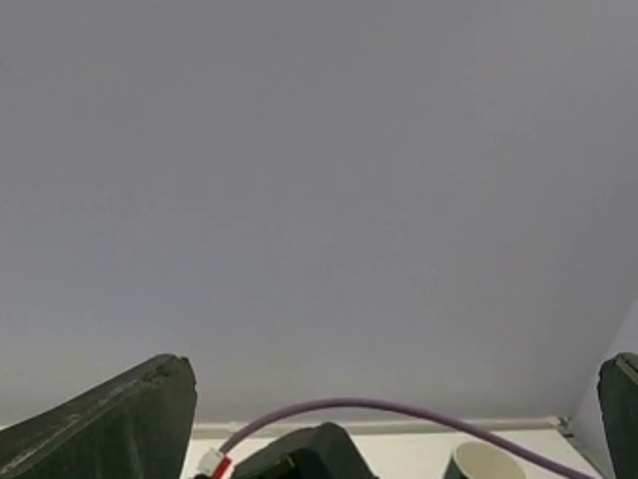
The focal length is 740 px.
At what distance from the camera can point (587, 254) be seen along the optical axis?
37.84 inches

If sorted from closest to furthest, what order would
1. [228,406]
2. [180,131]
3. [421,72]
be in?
[180,131] → [421,72] → [228,406]

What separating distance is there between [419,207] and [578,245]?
0.852 feet

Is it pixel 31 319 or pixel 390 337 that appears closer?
pixel 31 319

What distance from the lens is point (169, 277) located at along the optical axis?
2.514ft

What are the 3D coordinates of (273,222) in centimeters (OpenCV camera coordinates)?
(-4.4, -1.7, 77.7)

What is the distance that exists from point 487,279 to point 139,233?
16.77 inches

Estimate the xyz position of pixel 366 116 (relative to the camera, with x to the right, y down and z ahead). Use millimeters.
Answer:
(50, -123, 757)

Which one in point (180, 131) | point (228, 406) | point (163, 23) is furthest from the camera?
point (228, 406)

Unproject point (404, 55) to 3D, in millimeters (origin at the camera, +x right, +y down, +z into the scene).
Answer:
(86, -181, 739)

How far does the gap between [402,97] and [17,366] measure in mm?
460

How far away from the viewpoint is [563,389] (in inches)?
42.35

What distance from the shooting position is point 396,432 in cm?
94.2

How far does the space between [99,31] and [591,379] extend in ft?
2.756

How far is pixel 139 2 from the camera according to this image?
0.639 m

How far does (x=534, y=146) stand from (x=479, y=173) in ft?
0.247

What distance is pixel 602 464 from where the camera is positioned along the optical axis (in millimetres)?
1028

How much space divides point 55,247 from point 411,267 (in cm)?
38.0

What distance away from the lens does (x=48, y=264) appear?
718 millimetres

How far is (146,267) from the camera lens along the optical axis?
75.4cm

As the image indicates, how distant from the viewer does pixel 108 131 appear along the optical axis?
2.233 ft

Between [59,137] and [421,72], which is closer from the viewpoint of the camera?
[59,137]

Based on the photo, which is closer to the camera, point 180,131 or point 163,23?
point 163,23
